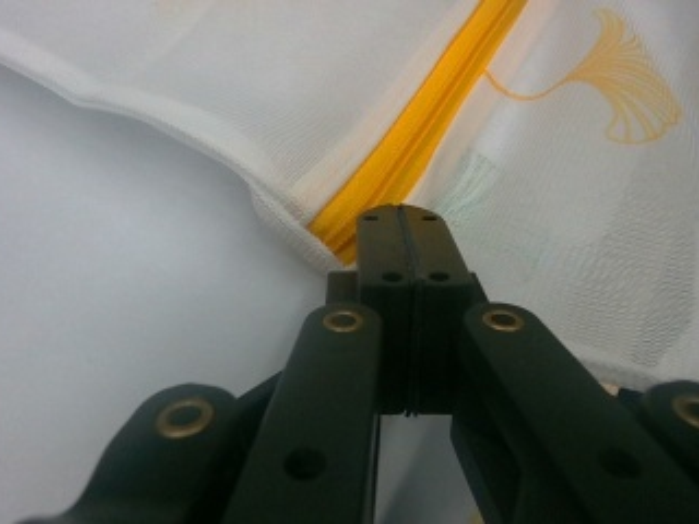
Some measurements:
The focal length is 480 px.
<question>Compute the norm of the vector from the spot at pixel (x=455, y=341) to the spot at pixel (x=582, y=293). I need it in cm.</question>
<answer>4.3 cm.</answer>
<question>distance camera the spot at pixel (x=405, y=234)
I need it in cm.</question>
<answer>9.5 cm.</answer>
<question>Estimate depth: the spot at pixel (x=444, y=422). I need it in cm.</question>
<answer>9.6 cm.</answer>
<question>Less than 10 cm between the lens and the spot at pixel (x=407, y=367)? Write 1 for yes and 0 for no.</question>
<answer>1</answer>
